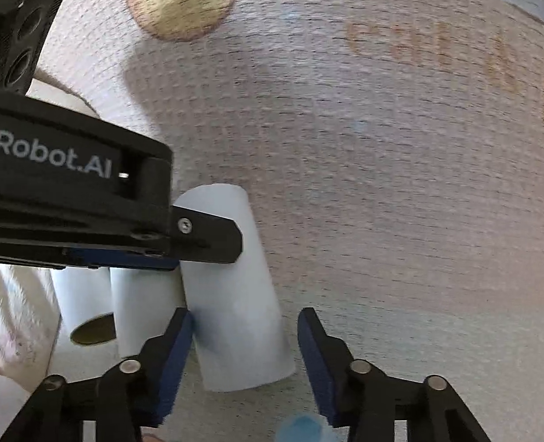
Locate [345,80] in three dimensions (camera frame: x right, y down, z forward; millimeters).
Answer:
(33, -60, 104)

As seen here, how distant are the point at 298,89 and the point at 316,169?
3.8cm

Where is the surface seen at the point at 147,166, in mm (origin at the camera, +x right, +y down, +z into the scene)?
(-30, -14, 61)

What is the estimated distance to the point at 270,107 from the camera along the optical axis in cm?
11.7

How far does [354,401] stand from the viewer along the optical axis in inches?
2.45

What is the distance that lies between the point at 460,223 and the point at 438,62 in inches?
2.94

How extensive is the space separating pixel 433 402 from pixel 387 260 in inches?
2.79

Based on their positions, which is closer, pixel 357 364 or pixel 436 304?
pixel 357 364

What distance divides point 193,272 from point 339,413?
0.08m

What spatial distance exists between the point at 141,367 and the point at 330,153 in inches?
4.43

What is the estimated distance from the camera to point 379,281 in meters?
0.12

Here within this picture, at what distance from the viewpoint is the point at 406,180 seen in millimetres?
114

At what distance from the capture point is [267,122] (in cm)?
12.1

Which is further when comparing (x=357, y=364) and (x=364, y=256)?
(x=364, y=256)

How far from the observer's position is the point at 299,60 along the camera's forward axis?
10.4cm

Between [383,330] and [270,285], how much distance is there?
0.06 metres

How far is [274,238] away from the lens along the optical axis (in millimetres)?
133

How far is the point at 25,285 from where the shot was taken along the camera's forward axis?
6.56 inches

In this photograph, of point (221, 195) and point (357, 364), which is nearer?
point (357, 364)

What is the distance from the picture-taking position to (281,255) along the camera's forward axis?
0.13m

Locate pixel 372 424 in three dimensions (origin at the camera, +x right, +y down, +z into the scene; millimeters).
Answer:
(26, 48, 49)
